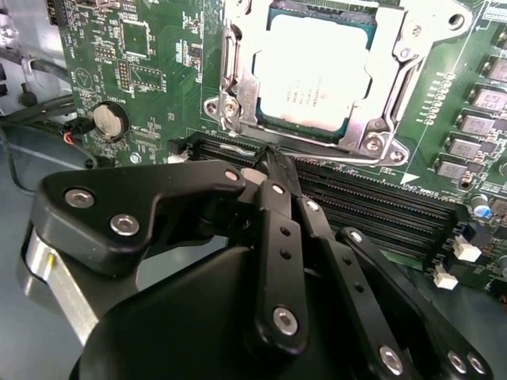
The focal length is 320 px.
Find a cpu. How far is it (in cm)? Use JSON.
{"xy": [318, 75], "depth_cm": 13.2}
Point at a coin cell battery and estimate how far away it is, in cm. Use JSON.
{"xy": [108, 120], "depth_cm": 18.7}
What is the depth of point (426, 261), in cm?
16.0
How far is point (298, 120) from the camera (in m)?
0.145
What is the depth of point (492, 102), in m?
0.115
